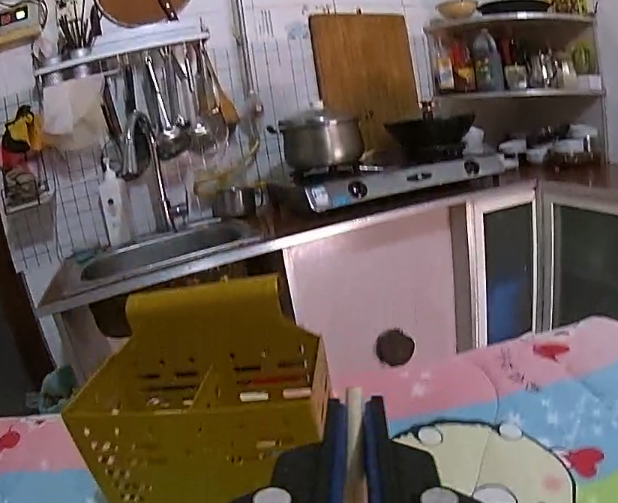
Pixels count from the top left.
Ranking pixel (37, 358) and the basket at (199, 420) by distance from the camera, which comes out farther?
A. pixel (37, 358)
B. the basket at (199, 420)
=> A
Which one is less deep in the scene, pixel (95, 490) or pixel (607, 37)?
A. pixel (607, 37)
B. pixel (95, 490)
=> B
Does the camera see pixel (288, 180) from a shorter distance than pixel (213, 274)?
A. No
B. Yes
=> A
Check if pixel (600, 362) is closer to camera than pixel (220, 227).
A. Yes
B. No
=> A
